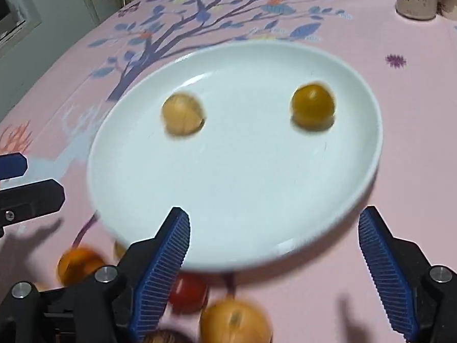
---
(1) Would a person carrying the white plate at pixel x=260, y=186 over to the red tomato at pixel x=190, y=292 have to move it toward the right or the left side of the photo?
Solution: left
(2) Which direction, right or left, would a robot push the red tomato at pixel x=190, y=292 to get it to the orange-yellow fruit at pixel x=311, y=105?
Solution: right
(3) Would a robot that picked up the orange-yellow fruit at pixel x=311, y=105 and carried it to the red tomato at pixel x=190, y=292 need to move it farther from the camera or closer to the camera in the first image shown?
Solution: closer
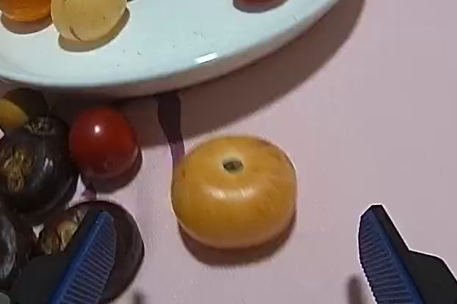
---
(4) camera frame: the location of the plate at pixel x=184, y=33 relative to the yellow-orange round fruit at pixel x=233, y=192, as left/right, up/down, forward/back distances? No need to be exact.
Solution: left: 27 millimeters / up: 65 millimeters / forward: 90 millimeters
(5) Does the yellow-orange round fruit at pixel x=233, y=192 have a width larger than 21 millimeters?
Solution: yes
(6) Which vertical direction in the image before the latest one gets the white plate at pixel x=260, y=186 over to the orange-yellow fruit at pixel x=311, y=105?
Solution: up
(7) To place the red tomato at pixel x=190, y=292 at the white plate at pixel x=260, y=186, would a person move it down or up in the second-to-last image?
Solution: up
